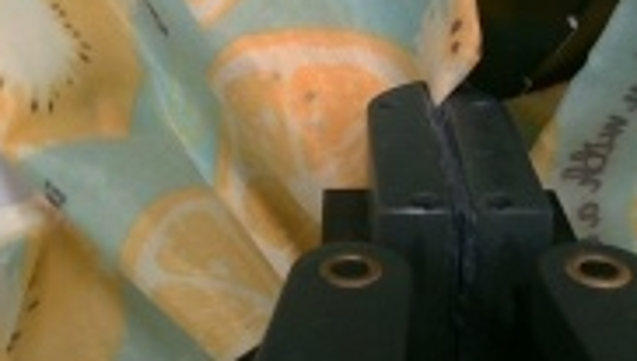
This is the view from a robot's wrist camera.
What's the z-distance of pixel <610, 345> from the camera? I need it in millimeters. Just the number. 62
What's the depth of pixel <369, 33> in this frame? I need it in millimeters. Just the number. 112
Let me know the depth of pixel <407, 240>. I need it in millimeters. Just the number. 80
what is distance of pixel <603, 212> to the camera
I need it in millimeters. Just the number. 104
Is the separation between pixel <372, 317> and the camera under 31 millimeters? No
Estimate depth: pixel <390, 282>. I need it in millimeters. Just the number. 71
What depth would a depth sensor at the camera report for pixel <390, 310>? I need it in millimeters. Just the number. 68
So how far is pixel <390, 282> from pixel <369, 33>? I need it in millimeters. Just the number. 51
